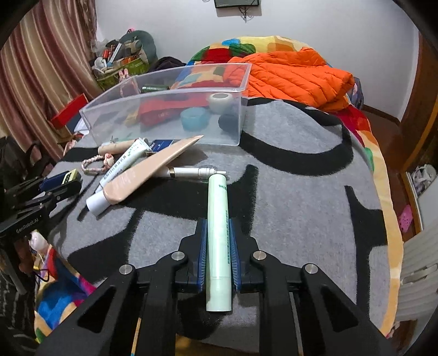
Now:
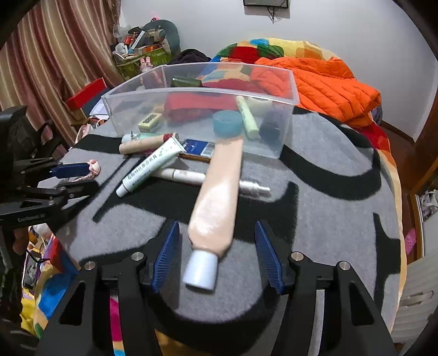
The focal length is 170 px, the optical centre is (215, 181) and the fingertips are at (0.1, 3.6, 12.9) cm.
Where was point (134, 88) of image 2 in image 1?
[110, 99]
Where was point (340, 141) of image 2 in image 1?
[305, 123]
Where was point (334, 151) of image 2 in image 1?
[299, 133]
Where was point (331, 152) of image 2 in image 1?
[295, 135]
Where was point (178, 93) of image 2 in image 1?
[148, 98]
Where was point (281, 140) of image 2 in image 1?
[238, 128]
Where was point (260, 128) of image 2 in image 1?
[219, 120]
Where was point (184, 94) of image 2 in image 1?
[154, 98]
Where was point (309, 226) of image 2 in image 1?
[270, 204]
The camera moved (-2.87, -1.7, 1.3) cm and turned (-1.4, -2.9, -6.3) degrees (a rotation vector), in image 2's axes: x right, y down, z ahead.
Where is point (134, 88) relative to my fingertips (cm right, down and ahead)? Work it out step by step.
Same point in image 1: (110, 99)
Lens distortion: too large to triangulate
Depth ~ 23.6 cm
Right of the camera ~ -14.0 cm
Down from the camera ~ -16.1 cm
Offset = (right, down, depth) - fingertips = (-14.0, -16.1, 23.6) - (0.1, 3.6, 12.9) = (-14.1, -19.7, 10.7) cm
If I closed now, would that point be between the fingertips? no
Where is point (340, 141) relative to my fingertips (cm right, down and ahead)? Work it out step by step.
Same point in image 1: (305, 123)
Lens distortion: too large to triangulate
Depth ~ 18.5 cm
Right of the camera ~ 17.7 cm
Down from the camera ~ -5.7 cm
Offset = (right, down, depth) - fingertips = (17.7, -5.7, 18.5) - (0.1, 3.6, 12.9) = (17.6, -9.3, 5.6) cm
If I closed now, would that point be between the fingertips? no
